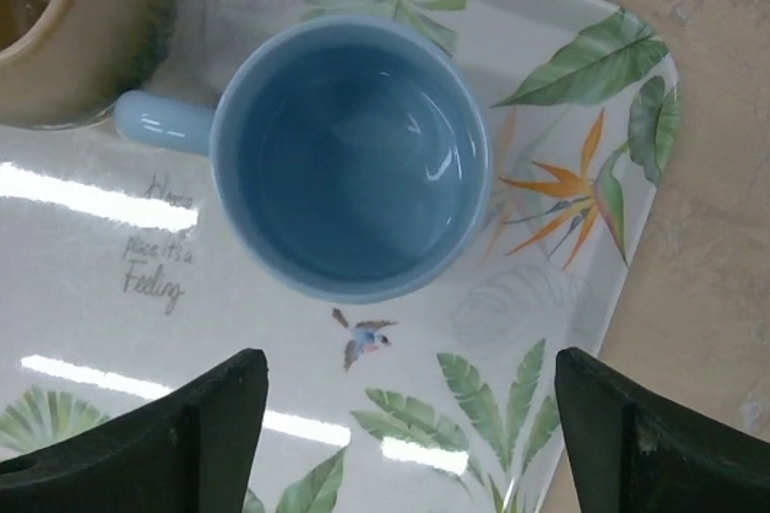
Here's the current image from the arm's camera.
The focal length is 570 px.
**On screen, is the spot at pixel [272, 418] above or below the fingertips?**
below

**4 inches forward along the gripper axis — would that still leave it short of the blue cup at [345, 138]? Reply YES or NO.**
YES

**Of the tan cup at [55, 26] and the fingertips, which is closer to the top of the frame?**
the tan cup at [55, 26]

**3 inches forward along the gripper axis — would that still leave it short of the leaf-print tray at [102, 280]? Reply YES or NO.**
YES

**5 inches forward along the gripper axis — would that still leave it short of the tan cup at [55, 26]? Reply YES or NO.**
NO

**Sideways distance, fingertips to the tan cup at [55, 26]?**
10.6 centimetres left

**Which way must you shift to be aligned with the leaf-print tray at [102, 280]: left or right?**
left

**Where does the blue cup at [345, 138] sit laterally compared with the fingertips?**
3.0 centimetres left

